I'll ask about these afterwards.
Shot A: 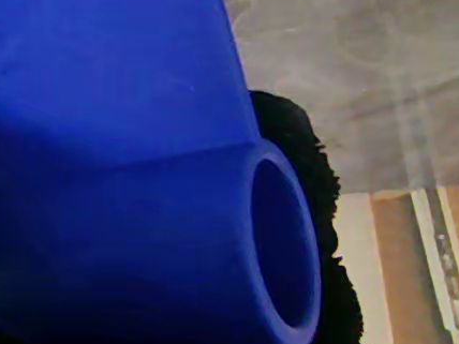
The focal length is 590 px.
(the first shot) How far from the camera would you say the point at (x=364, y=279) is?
32.3 centimetres
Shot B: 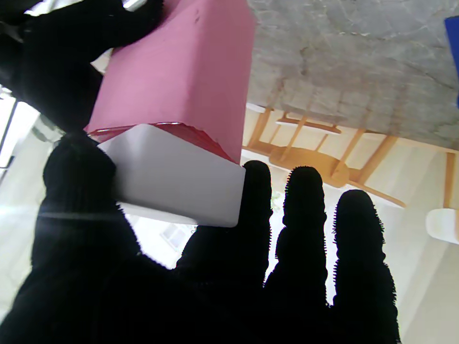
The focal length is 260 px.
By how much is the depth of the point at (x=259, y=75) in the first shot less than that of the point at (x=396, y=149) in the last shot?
23.1 centimetres
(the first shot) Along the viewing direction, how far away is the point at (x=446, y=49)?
20.4 centimetres
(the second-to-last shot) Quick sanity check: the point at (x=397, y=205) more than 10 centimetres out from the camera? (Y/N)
Y
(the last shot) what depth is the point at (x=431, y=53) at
22.2 centimetres
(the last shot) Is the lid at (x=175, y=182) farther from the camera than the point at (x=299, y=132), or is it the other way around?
the point at (x=299, y=132)
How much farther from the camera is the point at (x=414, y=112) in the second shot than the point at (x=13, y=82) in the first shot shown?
24.9 centimetres
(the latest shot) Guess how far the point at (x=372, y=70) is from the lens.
28.8 centimetres
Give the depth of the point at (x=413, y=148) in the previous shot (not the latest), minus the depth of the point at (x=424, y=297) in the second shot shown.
-5.1 centimetres
